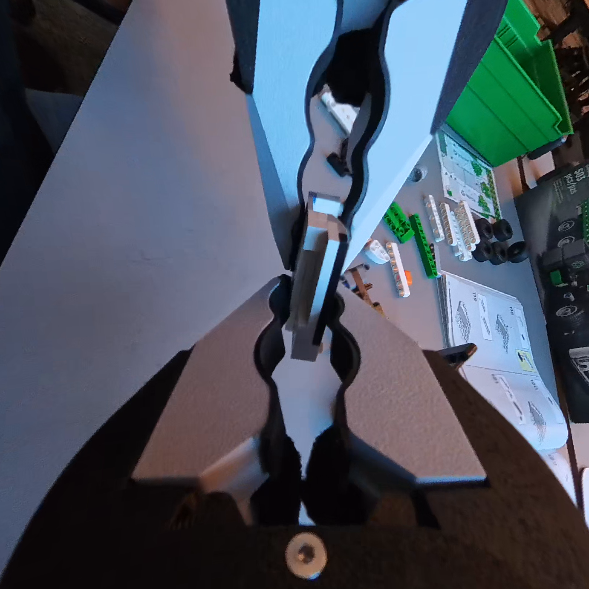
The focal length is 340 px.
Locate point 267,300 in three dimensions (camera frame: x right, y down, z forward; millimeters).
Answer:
(-8, 3, 117)

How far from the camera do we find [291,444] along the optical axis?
0.213 m

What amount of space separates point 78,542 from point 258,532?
0.030m

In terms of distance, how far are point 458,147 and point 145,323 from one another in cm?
49.2

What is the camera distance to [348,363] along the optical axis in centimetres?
9.9

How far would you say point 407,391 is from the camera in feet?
0.259

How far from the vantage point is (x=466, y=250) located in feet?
1.322

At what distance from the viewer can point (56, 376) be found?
166 millimetres

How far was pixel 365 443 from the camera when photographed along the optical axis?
67mm

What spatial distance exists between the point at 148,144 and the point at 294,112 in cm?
14.7

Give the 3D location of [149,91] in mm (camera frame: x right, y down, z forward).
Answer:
(-96, -134, 247)

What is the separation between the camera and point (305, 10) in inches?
4.58

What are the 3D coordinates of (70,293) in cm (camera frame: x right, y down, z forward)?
(-11.3, 0.1, 18.1)

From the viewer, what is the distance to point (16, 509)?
0.143m

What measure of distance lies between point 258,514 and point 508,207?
21.97 inches

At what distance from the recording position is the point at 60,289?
18.0 centimetres

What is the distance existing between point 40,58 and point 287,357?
1128 mm
